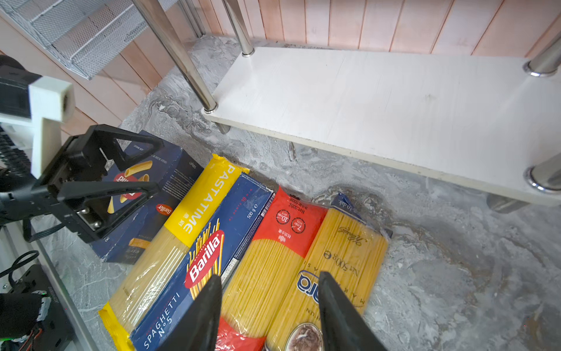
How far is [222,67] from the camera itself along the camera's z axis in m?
0.56

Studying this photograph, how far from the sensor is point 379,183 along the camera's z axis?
0.999ft

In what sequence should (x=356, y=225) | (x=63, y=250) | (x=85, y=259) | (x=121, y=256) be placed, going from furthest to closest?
(x=63, y=250) > (x=85, y=259) > (x=121, y=256) > (x=356, y=225)

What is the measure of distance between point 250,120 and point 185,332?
1.020 feet

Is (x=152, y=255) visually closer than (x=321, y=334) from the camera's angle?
No

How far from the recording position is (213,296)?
0.08 m

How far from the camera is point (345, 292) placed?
0.767 feet

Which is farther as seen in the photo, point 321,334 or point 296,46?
point 296,46

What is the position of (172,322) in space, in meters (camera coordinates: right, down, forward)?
(-0.121, 0.182, 0.253)

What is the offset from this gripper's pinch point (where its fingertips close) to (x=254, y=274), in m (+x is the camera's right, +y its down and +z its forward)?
(-0.016, 0.079, 0.170)

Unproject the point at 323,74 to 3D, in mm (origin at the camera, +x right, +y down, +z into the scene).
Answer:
(101, -165, 352)

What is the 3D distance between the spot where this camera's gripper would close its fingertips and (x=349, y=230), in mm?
202

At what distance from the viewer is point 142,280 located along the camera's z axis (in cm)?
30.0

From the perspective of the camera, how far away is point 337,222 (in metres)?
0.27

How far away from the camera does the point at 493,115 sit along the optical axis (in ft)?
0.79

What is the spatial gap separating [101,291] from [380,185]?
1.643ft

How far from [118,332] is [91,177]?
8.37 inches

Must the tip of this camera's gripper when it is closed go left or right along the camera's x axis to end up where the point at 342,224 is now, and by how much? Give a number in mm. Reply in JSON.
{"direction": "right", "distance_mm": 104}

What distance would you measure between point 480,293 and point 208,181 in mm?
388

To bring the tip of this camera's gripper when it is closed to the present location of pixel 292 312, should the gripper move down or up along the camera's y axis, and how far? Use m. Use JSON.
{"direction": "down", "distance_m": 0.108}

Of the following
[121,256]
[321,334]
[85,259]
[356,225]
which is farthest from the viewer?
[85,259]

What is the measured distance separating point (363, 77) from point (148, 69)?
65.2cm

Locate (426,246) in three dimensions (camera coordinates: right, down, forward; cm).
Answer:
(20.8, 9.1, 25.4)

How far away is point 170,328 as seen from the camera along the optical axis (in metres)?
0.25

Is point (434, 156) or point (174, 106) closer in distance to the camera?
point (434, 156)

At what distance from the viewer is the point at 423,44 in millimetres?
407

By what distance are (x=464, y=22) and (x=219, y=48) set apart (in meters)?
0.58
